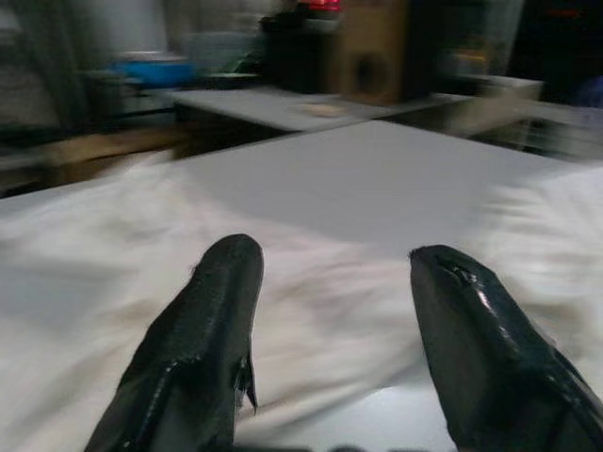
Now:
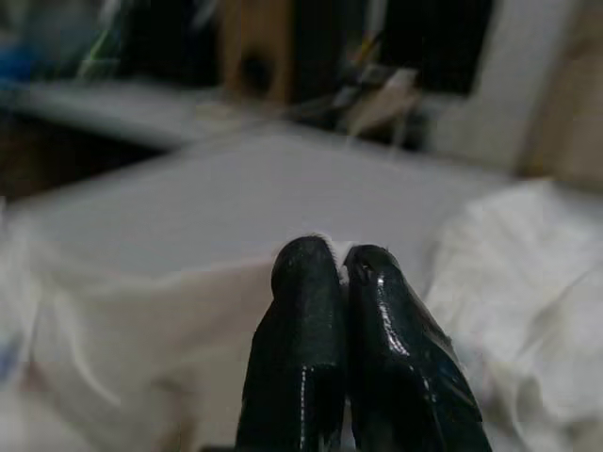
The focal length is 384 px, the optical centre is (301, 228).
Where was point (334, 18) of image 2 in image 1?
[444, 28]
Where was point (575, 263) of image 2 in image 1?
out of view
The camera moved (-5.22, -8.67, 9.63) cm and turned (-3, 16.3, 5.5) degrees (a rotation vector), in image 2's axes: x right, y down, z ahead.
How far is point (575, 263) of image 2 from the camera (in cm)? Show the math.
In image 1: out of view, so can't triangulate
Depth ≈ 35.6 cm
